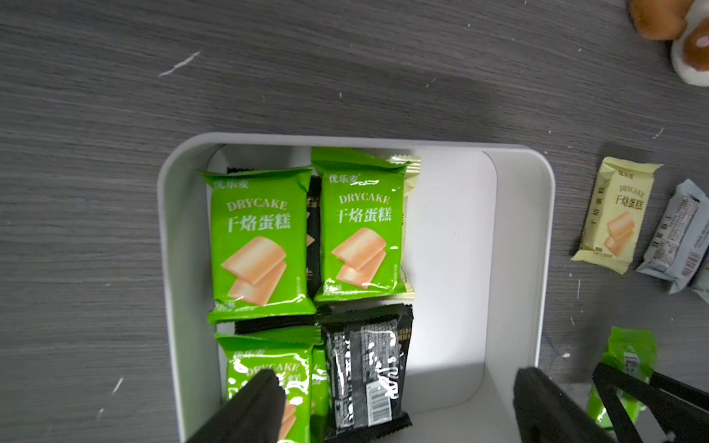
(1) Please determine how far apart point (x=424, y=174) and point (x=585, y=137) are. Measure in millimetres.
Solution: 135 mm
(2) Please determine how far apart point (x=260, y=106) and point (x=87, y=181) are. Measure in millimetres.
Solution: 94 mm
(3) Please determine how far apart point (x=61, y=349) and point (x=615, y=148) are. Measure in millimetres.
Solution: 387 mm
(4) the camera and point (x=324, y=166) less than 100 mm apart? Return a boolean.
Solution: False
(5) Which is the more faraway one, point (x=87, y=181) or point (x=615, y=148)?
Solution: Point (x=615, y=148)
(6) What is the range offset of point (x=585, y=137) behind point (x=260, y=106)? Measure in millimetres.
Solution: 34 mm
